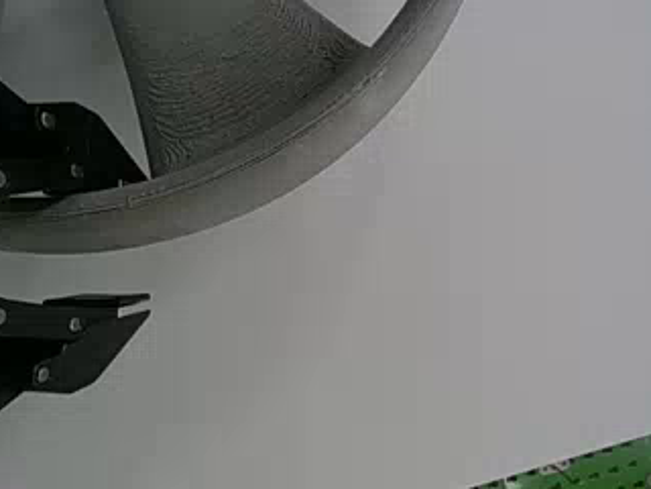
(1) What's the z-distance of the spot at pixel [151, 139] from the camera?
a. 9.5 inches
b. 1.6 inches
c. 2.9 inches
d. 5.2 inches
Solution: d
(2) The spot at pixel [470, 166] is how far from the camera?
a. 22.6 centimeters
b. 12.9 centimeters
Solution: a
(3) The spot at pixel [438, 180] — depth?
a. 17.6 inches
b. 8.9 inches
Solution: b
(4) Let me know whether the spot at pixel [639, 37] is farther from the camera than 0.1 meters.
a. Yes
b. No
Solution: a
